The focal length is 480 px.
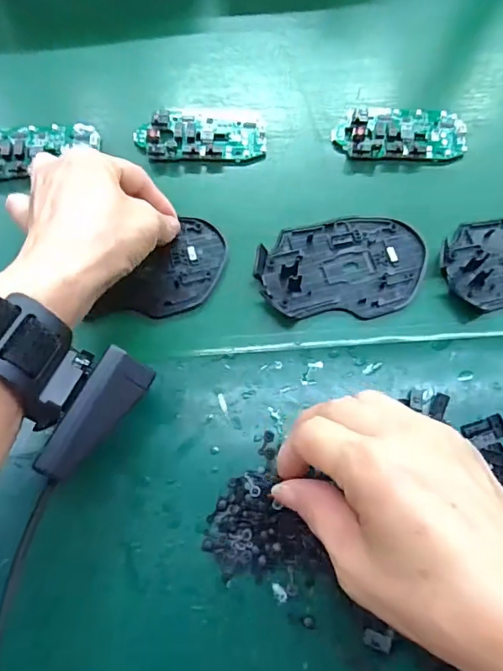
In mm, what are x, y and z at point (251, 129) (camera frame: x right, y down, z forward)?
(0, -157, 364)

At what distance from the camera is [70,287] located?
0.222m

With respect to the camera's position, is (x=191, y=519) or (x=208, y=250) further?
(x=208, y=250)

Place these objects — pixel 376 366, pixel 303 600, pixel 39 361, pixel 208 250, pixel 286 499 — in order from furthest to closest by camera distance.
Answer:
pixel 208 250 > pixel 376 366 > pixel 303 600 > pixel 286 499 > pixel 39 361

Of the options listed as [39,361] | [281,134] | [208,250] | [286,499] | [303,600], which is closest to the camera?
[39,361]

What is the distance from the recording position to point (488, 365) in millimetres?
298

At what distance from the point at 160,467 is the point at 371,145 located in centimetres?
26.7

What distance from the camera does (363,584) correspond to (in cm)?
18.0

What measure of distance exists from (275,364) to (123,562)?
14.3 centimetres

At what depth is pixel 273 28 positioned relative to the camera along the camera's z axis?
0.417 metres

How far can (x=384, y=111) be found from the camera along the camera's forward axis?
367 millimetres

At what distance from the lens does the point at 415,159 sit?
0.357m

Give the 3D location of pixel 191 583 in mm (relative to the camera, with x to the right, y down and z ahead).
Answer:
(-33, 135, 261)

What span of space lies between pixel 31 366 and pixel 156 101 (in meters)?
0.261

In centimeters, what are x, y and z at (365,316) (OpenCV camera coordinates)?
(7.5, -1.2, 31.4)

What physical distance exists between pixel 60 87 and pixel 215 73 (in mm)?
122

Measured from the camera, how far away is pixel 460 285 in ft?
1.048

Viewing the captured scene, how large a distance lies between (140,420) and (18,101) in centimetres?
26.9

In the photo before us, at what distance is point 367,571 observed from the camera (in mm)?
179

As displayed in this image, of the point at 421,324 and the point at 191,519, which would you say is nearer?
the point at 191,519

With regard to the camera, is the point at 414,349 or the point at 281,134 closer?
the point at 414,349

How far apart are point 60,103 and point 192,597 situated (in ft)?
1.174

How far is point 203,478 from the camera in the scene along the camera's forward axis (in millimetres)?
275
